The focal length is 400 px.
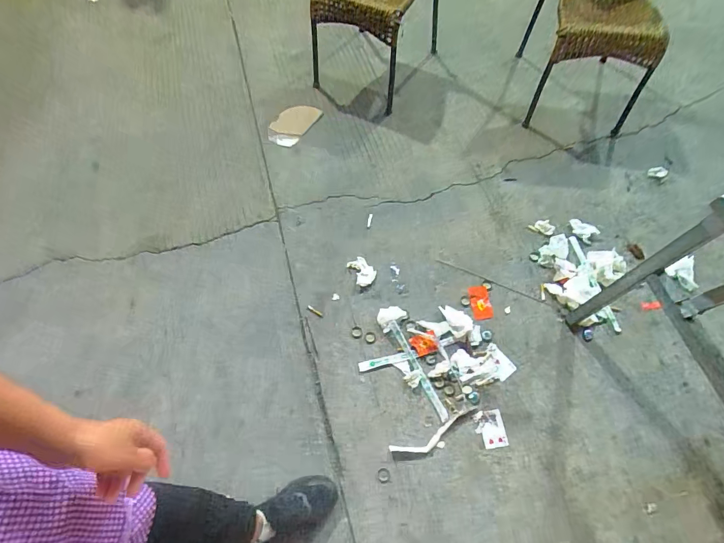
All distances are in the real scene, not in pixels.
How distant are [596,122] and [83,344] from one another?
1882 mm

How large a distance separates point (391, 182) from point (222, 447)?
91.7 centimetres

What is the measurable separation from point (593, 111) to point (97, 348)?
183.8cm

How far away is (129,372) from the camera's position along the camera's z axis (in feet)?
3.58

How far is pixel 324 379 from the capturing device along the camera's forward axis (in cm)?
107.4

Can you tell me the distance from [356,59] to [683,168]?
1221 millimetres

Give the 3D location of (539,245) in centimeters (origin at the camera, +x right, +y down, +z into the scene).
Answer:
(53.7, -7.9, 122.1)

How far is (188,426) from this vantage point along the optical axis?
3.354 feet

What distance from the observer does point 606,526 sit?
93.9 centimetres

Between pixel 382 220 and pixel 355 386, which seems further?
pixel 382 220

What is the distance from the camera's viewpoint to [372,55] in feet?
4.70

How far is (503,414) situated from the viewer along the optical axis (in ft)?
3.41

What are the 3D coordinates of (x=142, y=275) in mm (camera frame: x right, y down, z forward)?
(-669, 13, 1232)

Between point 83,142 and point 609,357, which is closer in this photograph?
point 609,357

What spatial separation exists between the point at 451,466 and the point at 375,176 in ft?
2.89

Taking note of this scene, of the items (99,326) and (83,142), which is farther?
(83,142)

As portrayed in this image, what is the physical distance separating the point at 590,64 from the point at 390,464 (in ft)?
4.78

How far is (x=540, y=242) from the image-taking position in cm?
122.5

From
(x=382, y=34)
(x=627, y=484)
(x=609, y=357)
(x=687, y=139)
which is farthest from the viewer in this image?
(x=687, y=139)

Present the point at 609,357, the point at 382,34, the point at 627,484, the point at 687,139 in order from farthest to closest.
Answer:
the point at 687,139, the point at 382,34, the point at 609,357, the point at 627,484

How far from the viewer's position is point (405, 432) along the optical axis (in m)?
1.01

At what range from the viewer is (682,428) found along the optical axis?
3.337ft

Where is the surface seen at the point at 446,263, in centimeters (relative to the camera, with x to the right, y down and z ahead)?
(25.2, -2.3, 120.5)
